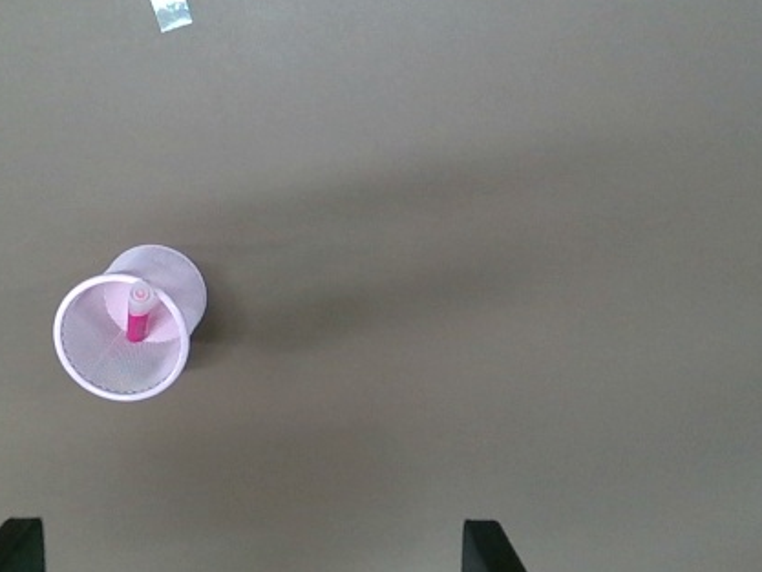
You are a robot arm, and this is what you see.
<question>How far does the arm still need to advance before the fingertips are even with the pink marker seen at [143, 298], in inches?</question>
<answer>11.3 inches</answer>
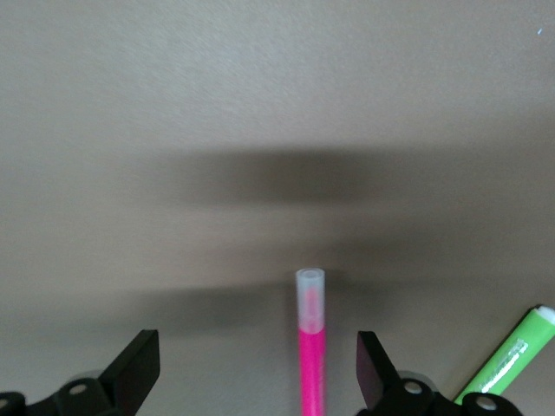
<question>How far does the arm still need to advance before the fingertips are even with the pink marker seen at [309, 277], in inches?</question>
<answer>1.2 inches</answer>
